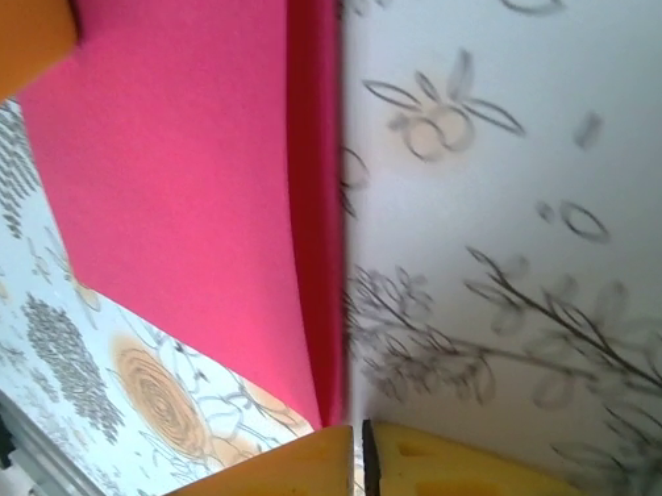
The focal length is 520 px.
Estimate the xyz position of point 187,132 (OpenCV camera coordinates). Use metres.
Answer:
(-0.024, -0.019, 0.086)

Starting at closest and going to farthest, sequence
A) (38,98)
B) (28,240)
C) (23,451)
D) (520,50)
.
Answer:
1. (520,50)
2. (38,98)
3. (28,240)
4. (23,451)

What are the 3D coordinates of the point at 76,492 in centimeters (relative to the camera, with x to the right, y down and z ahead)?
(-13.7, 13.3, 28.2)

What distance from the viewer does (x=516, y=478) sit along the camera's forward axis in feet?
0.222

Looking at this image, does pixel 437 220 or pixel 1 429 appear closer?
pixel 437 220

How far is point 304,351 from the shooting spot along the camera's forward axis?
91 millimetres

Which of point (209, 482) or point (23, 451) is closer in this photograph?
point (209, 482)

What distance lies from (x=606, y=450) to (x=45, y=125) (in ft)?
0.412

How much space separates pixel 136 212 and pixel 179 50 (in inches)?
1.62

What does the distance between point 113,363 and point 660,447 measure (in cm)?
14.7

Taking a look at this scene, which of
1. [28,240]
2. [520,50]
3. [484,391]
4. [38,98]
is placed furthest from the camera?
[28,240]

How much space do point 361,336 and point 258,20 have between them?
0.160 ft

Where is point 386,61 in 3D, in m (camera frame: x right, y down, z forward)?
(0.007, -0.022, 0.060)

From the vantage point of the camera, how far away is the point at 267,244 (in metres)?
0.085

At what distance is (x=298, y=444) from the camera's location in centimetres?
8.1

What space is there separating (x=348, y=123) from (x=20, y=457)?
14.66 inches

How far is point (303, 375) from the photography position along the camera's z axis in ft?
0.309

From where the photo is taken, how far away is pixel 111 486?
229 millimetres

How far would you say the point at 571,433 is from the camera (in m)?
0.065

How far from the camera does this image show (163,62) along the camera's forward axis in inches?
3.25

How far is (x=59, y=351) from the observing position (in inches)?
7.48

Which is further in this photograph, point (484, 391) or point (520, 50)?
point (484, 391)

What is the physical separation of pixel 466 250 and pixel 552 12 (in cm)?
2.8
